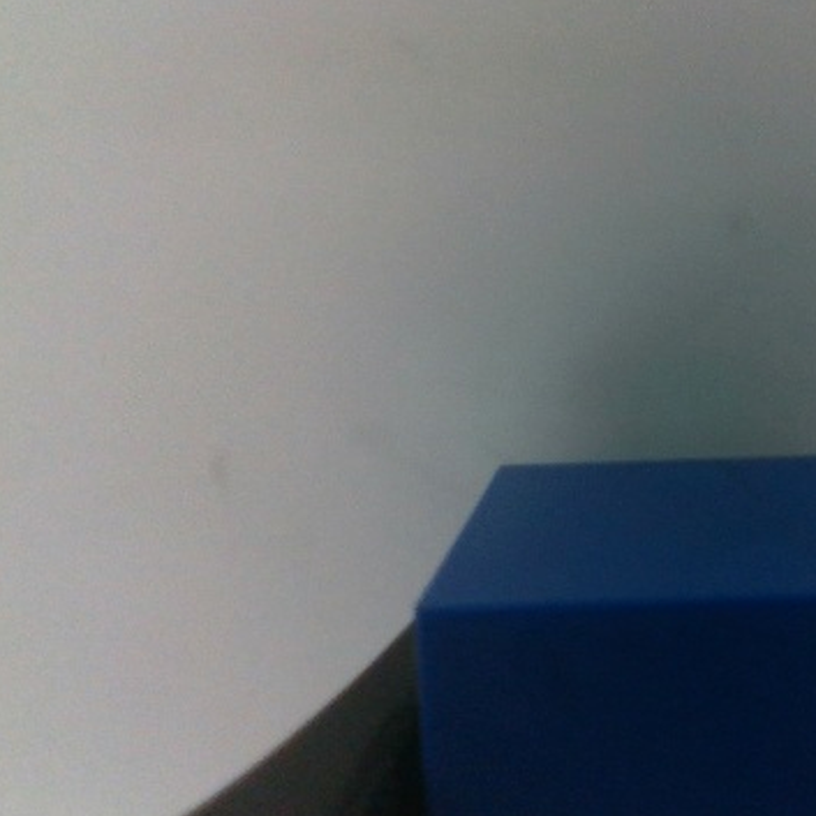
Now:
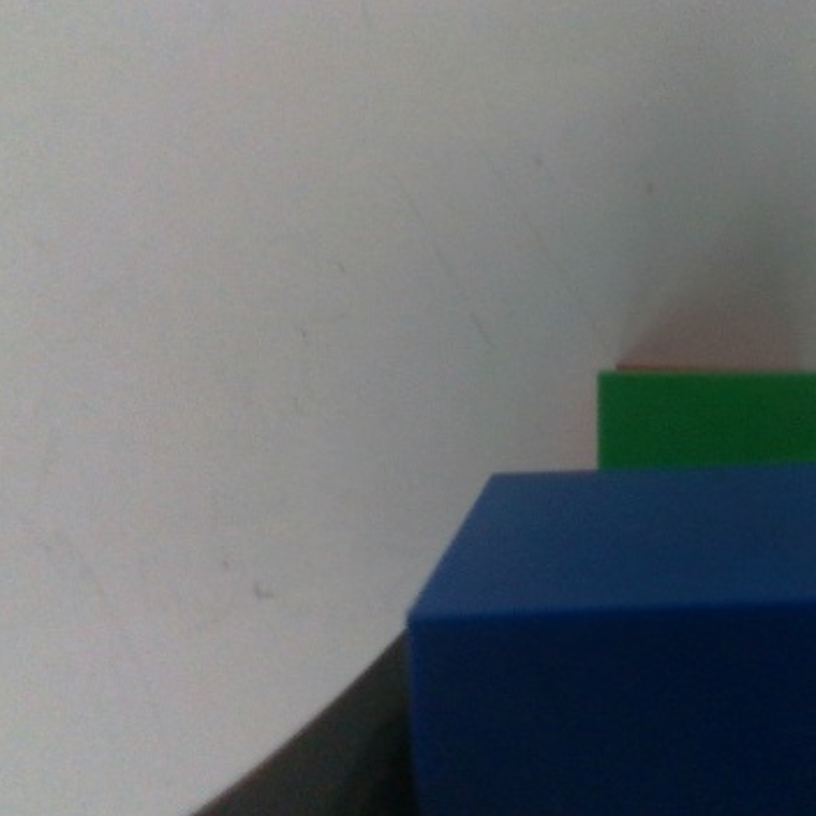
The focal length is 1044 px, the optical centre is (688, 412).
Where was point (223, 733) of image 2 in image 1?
out of view
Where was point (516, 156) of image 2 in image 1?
out of view
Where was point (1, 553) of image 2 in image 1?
out of view
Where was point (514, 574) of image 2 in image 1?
on the gripper
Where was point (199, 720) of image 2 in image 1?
out of view
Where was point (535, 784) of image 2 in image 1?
on the gripper
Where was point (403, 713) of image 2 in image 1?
on the gripper
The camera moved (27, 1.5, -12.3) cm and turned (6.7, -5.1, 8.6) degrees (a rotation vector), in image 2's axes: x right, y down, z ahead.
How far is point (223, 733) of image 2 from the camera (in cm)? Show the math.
Match in image 1: out of view, so can't triangulate
Estimated depth ≈ 28.1 cm
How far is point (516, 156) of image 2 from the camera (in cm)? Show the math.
Match in image 1: out of view, so can't triangulate
Estimated depth ≈ 27.5 cm
